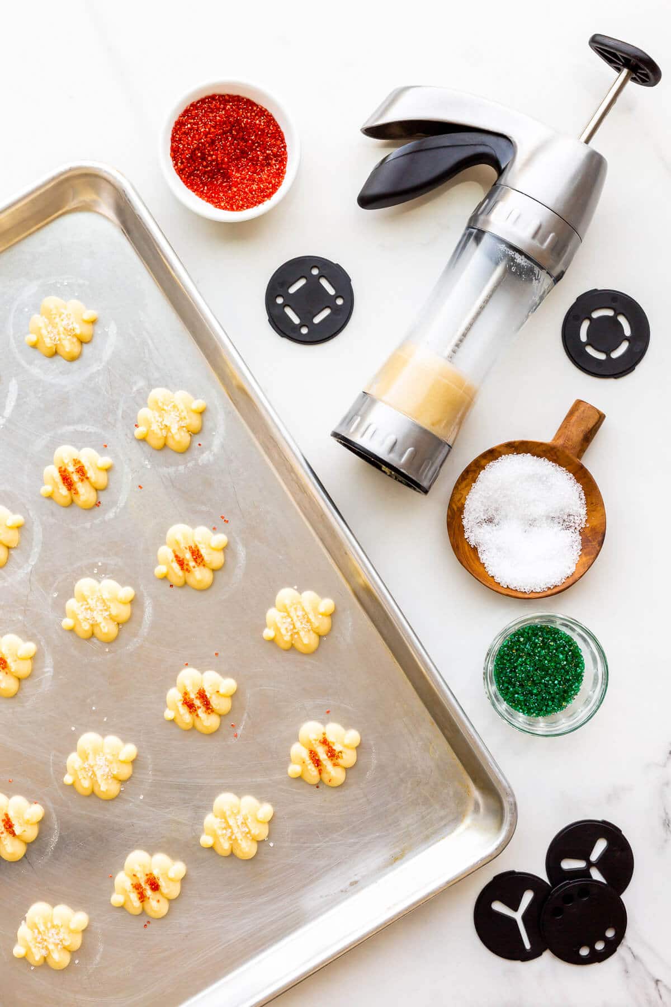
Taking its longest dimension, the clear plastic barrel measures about 110 mm.
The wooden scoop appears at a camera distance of 562 mm.
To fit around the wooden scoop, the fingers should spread 87 mm.
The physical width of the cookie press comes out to 116 mm.
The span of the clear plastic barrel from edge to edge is 49 mm.
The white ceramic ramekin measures 80 mm across.
